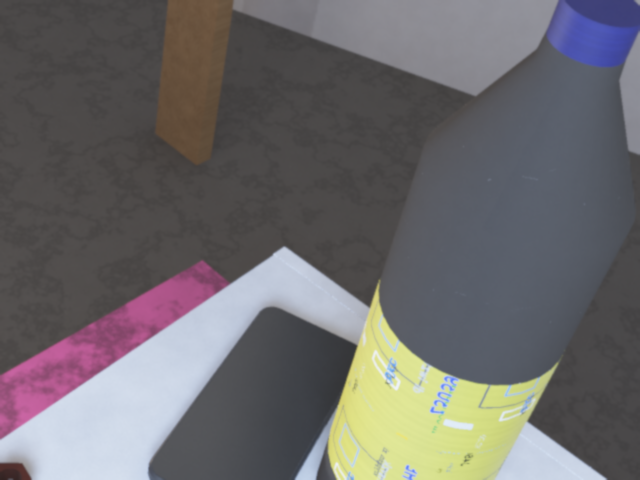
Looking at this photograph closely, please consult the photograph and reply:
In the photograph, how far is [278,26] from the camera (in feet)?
10.85

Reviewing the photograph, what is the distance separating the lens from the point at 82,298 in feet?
7.44

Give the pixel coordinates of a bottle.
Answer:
(493, 260)

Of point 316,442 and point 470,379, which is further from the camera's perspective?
point 316,442

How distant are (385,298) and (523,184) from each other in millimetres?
96

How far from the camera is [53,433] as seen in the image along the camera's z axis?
54.0 centimetres

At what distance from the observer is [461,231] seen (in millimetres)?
373

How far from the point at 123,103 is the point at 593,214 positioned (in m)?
2.58

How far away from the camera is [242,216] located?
2.58 m

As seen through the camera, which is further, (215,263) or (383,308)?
(215,263)

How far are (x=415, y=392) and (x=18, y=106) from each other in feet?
8.21

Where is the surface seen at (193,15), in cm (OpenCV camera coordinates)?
(-31.1, -55.2, 243.8)

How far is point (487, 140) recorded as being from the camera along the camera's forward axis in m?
0.37

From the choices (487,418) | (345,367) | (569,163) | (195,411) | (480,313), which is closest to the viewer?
(569,163)

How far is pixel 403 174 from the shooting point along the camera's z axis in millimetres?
2840

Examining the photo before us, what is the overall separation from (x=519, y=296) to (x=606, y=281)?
238.9cm

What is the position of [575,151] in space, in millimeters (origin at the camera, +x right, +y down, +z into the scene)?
(92, -32, 355)

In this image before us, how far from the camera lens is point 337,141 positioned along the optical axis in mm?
2897
